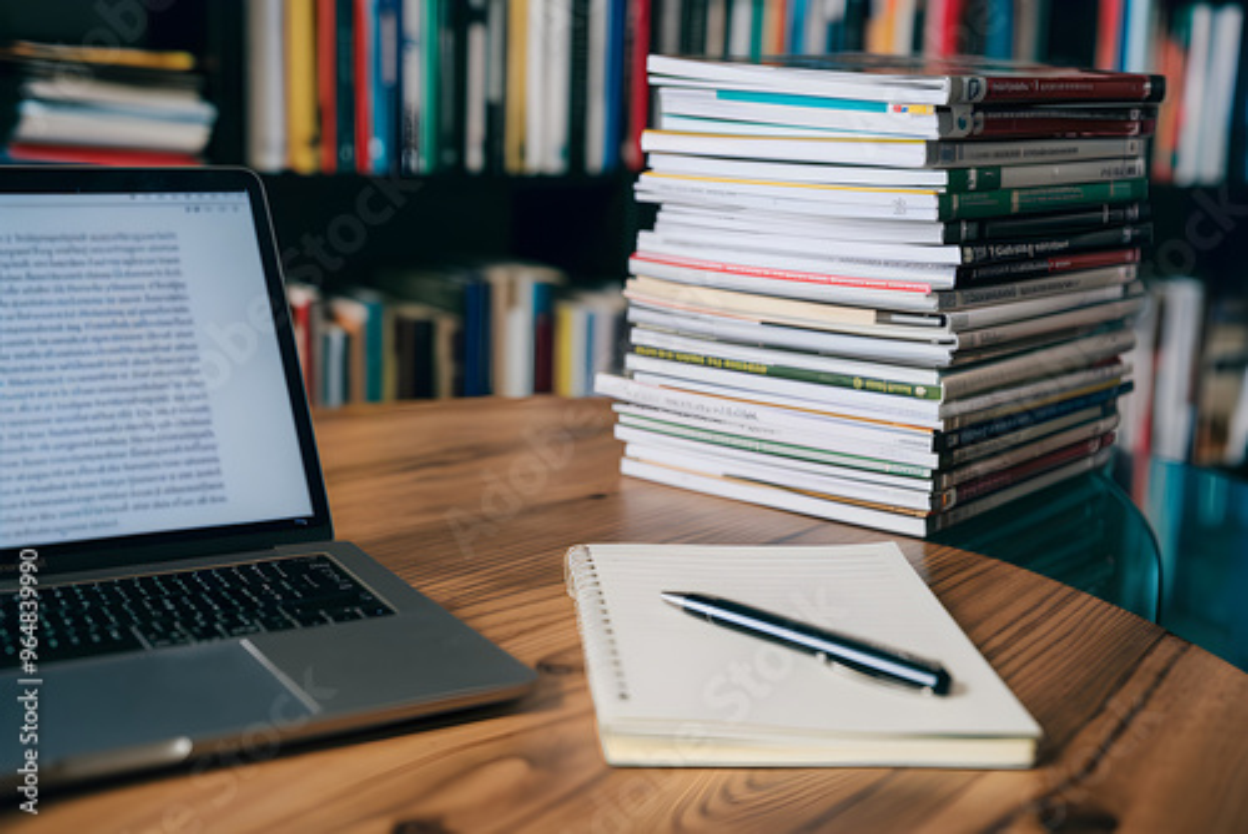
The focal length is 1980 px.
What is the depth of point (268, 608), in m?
0.825
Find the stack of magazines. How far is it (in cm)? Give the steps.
Location: (882, 280)
Endpoints: (597, 380), (1146, 206)
Apparent size = √((1146 − 597)² + (380 − 206)²) = 576 px
Physical size ≈ 29.8 cm
Depth = focal length × physical size ÷ apparent size = 1980 × 29.8 ÷ 576 = 102.4 cm
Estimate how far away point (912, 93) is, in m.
0.962
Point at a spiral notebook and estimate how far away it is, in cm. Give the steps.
Location: (772, 682)
Endpoints: (582, 627), (1032, 717)
Apparent size = √((1032 − 582)² + (717 − 627)²) = 459 px
Physical size ≈ 18.0 cm
Depth = focal length × physical size ÷ apparent size = 1980 × 18.0 ÷ 459 = 77.6 cm
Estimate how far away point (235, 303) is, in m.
0.929
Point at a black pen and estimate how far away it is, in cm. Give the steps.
Location: (817, 642)
Endpoints: (662, 593), (952, 682)
Apparent size = √((952 − 662)² + (682 − 593)²) = 303 px
Physical size ≈ 12.1 cm
Depth = focal length × physical size ÷ apparent size = 1980 × 12.1 ÷ 303 = 79.1 cm
